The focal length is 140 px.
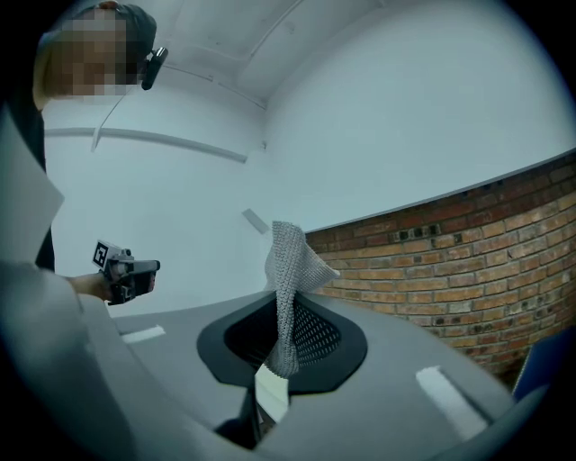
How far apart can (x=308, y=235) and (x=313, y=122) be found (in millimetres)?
771

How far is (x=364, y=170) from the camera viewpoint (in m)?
0.518

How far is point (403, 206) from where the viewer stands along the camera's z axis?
16.58 inches

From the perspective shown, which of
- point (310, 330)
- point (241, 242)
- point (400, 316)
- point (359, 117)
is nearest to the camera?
point (310, 330)

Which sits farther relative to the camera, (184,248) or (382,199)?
(184,248)

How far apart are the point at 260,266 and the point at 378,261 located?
79.9 centimetres

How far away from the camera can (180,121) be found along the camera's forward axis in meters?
0.715

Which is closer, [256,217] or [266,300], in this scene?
[266,300]

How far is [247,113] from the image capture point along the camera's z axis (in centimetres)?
113.3

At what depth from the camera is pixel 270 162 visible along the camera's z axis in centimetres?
110.6

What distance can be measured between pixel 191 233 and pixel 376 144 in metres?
1.114

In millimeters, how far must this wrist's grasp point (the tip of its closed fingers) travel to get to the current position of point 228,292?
909

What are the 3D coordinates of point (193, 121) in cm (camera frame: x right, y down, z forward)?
(-76.2, -84.4, 78.5)

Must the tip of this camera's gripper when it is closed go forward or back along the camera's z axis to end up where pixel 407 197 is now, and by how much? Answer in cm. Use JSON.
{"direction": "forward", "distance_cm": 28.6}

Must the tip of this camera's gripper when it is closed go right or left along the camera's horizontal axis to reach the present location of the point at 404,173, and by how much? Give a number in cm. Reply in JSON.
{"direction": "right", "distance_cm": 43.7}

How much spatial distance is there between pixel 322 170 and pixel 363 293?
702mm

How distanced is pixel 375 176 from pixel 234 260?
0.959 metres

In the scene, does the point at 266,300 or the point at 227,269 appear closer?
the point at 266,300

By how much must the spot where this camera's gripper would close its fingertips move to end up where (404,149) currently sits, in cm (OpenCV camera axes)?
(45.1, -35.1, 27.7)

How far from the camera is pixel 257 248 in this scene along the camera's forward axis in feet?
3.395

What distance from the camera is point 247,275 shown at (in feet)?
3.064

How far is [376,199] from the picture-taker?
0.484m

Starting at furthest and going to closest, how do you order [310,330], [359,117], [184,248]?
[184,248], [359,117], [310,330]

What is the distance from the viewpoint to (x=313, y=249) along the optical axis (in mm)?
917

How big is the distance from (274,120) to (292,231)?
4.828 feet

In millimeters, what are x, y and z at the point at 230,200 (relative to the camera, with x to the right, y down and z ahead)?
(-443, -198, 973)

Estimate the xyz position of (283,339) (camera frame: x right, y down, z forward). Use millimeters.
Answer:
(-4, 84, 83)
